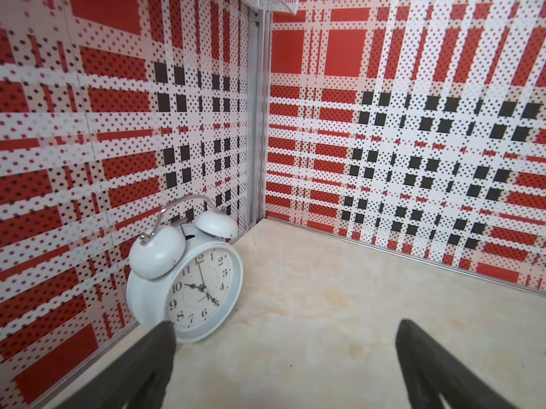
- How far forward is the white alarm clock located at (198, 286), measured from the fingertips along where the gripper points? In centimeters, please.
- 12 cm
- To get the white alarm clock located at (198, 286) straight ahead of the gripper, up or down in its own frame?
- down
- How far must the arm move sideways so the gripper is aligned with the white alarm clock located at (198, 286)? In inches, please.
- left by 4 in
